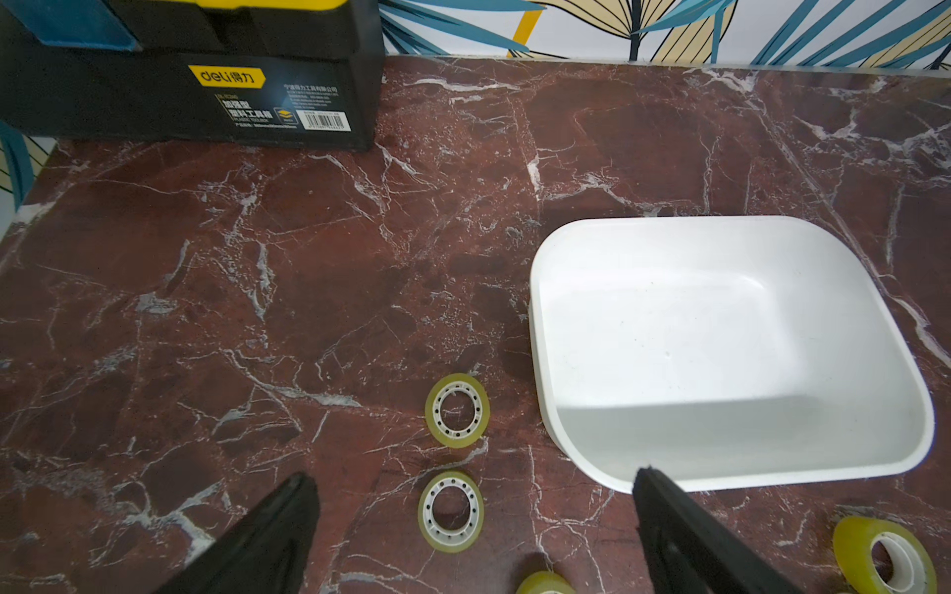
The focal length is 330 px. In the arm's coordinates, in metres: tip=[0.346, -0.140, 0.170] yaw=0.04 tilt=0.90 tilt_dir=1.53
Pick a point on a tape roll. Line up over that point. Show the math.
Tape roll: at (457, 438)
Where the gripper would land: (454, 467)
Gap right in the picture ≈ 0.002 m
Gap up in the picture ≈ 0.018 m
Picture right, in the arm's axes = (cos(yaw), sin(yaw)) = (cos(0.04), sin(0.04)) = (0.999, 0.040)
Picture up, in the arm's axes = (-sin(yaw), cos(yaw)) = (-0.040, 0.999)
Move = gap right × picture right + gap up × picture up = 0.002 × (0.999, 0.040) + 0.018 × (-0.040, 0.999) = (0.001, 0.018) m
Target = tip + move = (0.346, -0.140) + (0.001, 0.018) = (0.347, -0.122) m
Length of the move = √(0.001² + 0.018²) = 0.018 m
Lined up to begin with (within 0.02 m)? 0.018 < 0.02, so yes
